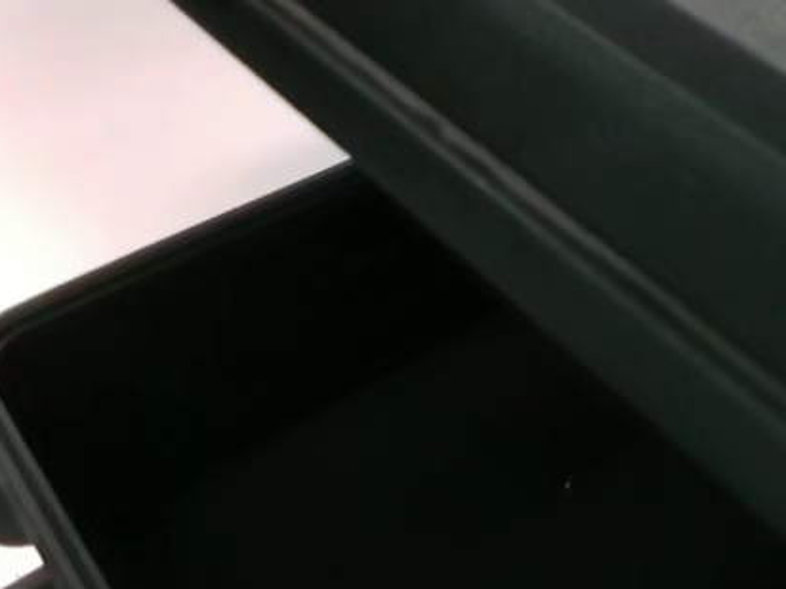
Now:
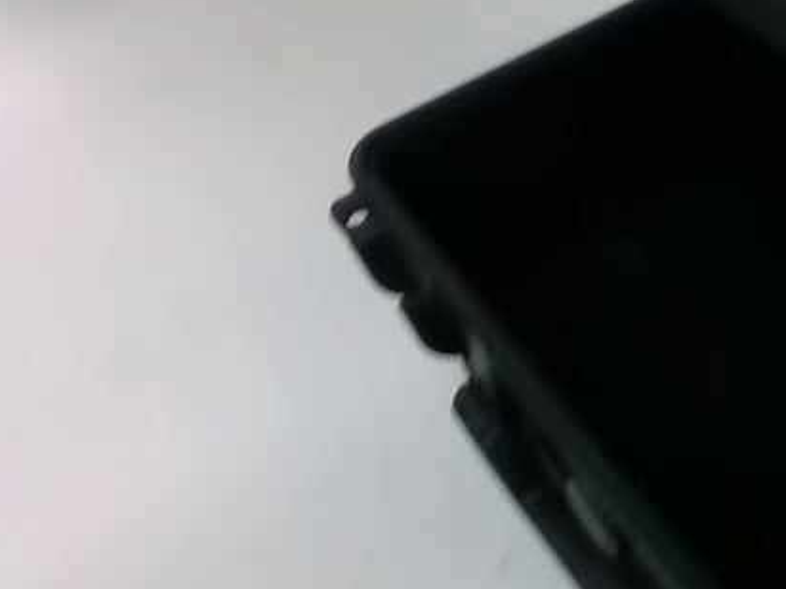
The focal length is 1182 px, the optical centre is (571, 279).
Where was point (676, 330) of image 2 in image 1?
[411, 557]
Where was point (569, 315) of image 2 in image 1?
[277, 530]
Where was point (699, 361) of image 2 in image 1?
out of view
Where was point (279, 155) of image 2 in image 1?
out of view
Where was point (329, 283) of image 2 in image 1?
out of view
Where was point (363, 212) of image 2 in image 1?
out of view
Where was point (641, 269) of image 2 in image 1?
[375, 470]
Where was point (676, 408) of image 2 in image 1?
out of view
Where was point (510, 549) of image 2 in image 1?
out of view
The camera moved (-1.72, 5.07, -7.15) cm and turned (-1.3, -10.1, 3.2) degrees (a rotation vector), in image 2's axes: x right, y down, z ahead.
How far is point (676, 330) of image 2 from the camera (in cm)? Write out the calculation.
In image 1: (411, 557)
Lens distortion: small
Without the rotation = (411, 557) rotated by (1.3, 10.1, -3.2) degrees = (635, 530)
Disparity in y = 530 − 330 = 200 px
Pixels from centre = 530 − 279 = 251 px
Depth = (focal length × move down − pixels from centre × move ahead) ÷ disparity = (1182 × 5.07 − 251 × (-7.15)) ÷ 200 = (5992.74 − (-1794.65)) ÷ 200 = 7787.39 ÷ 200 = 38.9 cm
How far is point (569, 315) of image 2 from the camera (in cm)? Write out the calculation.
In image 1: (277, 530)
Lens distortion: small
Without the rotation = (277, 530) rotated by (1.3, 10.1, -3.2) degrees = (505, 506)
Disparity in y = 506 − 315 = 191 px
Pixels from centre = 506 − 279 = 227 px
Depth = (focal length × move down − pixels from centre × move ahead) ÷ disparity = (1182 × 5.07 − 227 × (-7.15)) ÷ 191 = (5992.74 − (-1623.05)) ÷ 191 = 7615.79 ÷ 191 = 39.9 cm
